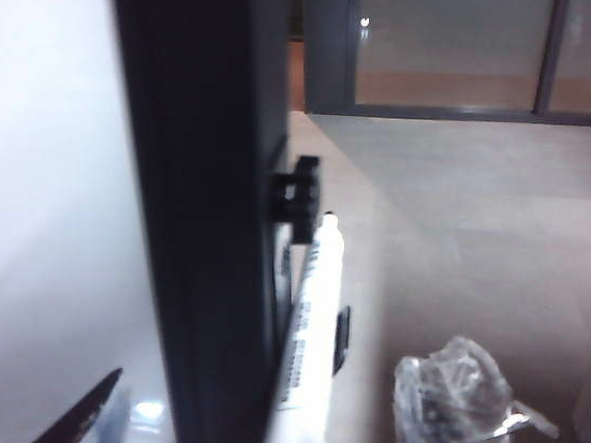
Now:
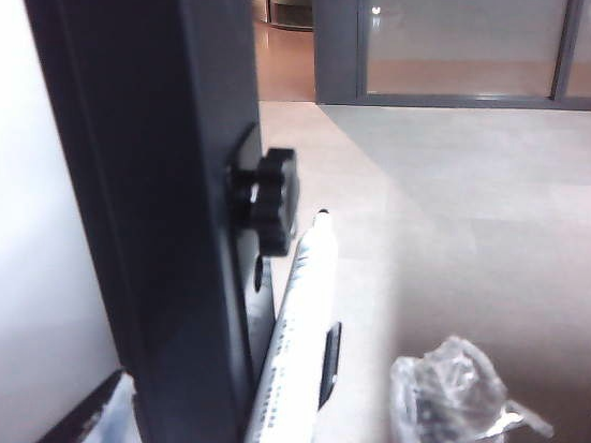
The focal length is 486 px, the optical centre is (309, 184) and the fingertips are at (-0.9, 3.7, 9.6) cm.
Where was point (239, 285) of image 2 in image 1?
[272, 270]
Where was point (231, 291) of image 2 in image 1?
[268, 272]
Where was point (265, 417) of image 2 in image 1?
[291, 379]
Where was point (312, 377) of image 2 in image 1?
[327, 349]
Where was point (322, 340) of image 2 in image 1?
[333, 321]
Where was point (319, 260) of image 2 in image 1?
[330, 254]
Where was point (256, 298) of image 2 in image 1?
[280, 285]
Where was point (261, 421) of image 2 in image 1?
[287, 381]
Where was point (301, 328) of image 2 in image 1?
[316, 310]
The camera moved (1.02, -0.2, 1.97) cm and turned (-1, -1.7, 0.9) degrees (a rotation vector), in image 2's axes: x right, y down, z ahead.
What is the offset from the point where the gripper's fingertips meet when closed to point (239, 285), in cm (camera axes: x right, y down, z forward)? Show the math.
In image 1: (272, 270)
Lens distortion: small
With the camera's turn undone = (272, 270) rotated by (1, 1.7, -0.9) degrees = (288, 262)
Disparity in x = 288 - 239 = 49 px
Pixels from centre = 288 - 309 = -21 px
Depth = (focal length * move right - pixels from centre * move ahead) / disparity = (486 * 1.02 - (-21) * 1.97) / 49 = (495.72 - (-41.37)) / 49 = 537.09 / 49 = 11.0 cm
Right of the camera = (x - centre x) * depth / focal length = (239 - 309) * 11.0 / 486 = -1.6 cm
Down from the camera = (y - centre y) * depth / focal length = (285 - 184) * 11.0 / 486 = 2.3 cm
Offset = (right, down, depth) - fingertips = (-1.6, 2.3, 11.0) - (-0.9, 3.7, 9.6) = (-0.7, -1.4, 1.4) cm
Between the fingers? no
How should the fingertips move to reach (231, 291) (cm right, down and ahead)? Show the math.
In image 1: (268, 272)
Lens distortion: small
With the camera's turn undone = (268, 272) rotated by (1, 1.7, -0.9) degrees = (284, 264)
Disparity in x = 284 - 231 = 53 px
Pixels from centre = 284 - 309 = -25 px
Depth = (focal length * move right - pixels from centre * move ahead) / disparity = (486 * 1.02 - (-25) * 1.97) / 53 = (495.72 - (-49.25)) / 53 = 544.97 / 53 = 10.3 cm
Right of the camera = (x - centre x) * depth / focal length = (231 - 309) * 10.3 / 486 = -1.7 cm
Down from the camera = (y - centre y) * depth / focal length = (291 - 184) * 10.3 / 486 = 2.3 cm
Offset = (right, down, depth) - fingertips = (-1.7, 2.3, 10.3) - (-0.9, 3.7, 9.6) = (-0.8, -1.4, 0.7) cm
Between the fingers? maybe
